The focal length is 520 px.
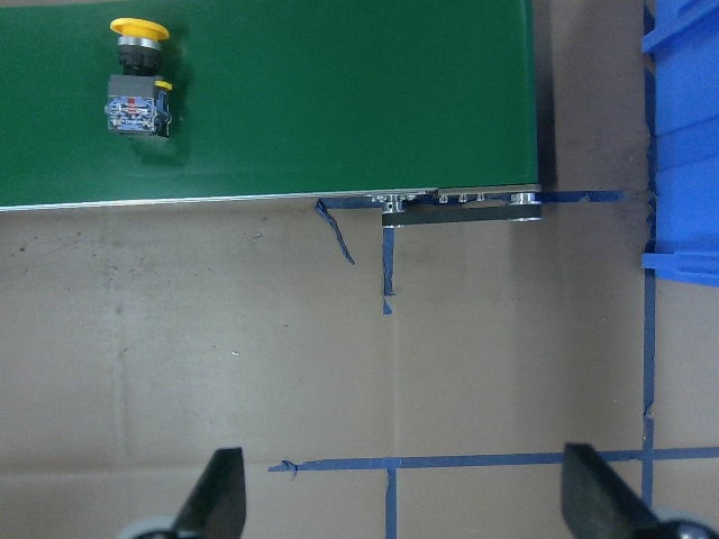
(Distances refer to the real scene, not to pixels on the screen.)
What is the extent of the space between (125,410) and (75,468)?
0.073 m

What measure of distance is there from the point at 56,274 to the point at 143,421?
0.155 metres

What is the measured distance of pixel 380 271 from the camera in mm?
474

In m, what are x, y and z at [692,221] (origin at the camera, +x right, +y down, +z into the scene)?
(0.265, -0.038, 0.418)

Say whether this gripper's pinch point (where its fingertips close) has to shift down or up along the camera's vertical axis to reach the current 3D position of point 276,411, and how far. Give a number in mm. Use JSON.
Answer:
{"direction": "down", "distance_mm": 73}

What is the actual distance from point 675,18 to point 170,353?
0.508 metres

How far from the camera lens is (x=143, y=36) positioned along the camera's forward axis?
1.262 ft

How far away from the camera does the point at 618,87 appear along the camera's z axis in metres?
0.466

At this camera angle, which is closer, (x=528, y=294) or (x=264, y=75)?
(x=264, y=75)

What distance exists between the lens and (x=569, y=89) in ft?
1.527

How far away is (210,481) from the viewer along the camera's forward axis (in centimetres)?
12.5

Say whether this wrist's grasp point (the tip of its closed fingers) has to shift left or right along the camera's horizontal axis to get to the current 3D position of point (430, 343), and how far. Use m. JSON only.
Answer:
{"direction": "right", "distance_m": 0.051}

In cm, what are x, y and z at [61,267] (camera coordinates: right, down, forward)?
(-27.1, -0.2, 47.0)

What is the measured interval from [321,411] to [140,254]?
8.55 inches

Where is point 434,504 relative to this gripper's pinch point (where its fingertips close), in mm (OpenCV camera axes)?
(56, 161, 326)

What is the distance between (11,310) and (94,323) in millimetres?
76

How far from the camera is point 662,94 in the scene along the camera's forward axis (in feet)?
1.482

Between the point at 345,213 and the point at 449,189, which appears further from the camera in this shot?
the point at 345,213

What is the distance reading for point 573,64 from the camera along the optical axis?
1.523ft

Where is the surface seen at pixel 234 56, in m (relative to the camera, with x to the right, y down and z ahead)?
(-0.097, -0.162, 0.397)

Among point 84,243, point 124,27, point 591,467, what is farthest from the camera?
point 84,243

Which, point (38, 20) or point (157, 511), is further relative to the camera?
point (157, 511)

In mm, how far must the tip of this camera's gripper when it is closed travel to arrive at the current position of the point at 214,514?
63

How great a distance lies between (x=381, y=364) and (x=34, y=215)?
340 mm

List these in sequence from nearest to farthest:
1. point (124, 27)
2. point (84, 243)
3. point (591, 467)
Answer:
point (591, 467) → point (124, 27) → point (84, 243)

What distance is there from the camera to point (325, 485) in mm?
484

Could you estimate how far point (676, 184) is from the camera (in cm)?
43.7
